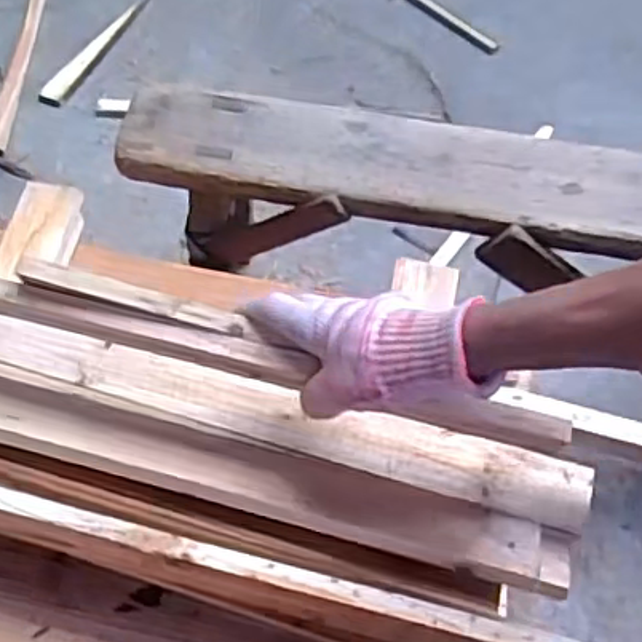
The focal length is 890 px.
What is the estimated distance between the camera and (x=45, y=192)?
30.75 inches

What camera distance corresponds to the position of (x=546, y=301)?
1.635 ft

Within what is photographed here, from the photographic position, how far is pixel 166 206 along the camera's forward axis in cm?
157.8

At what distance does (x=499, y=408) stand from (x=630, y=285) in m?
0.125

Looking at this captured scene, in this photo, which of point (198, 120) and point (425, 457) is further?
point (198, 120)

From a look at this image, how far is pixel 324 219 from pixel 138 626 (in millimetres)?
589

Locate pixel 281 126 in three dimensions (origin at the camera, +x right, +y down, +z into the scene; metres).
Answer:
(-0.049, -0.241, 1.104)

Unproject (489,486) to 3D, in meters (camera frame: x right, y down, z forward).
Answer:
(0.122, 0.120, 0.657)

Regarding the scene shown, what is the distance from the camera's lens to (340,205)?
1.077 metres

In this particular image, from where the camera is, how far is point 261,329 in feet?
1.911

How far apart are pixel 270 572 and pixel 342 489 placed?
0.085m

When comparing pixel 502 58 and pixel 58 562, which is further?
pixel 502 58

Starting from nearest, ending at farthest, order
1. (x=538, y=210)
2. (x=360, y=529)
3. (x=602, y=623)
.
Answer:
(x=360, y=529) → (x=538, y=210) → (x=602, y=623)

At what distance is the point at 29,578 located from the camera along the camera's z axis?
654 millimetres

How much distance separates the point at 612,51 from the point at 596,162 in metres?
0.814

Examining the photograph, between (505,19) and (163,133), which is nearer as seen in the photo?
(163,133)

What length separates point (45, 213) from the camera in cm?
77.3

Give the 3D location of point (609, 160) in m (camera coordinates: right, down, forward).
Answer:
(0.349, -0.195, 1.103)

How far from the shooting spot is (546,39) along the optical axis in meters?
1.771

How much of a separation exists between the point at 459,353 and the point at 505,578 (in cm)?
18.2

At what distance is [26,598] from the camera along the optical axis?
2.129 feet

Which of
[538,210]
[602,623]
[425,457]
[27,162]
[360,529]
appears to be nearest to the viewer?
[360,529]

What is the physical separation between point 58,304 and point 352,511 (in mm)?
246
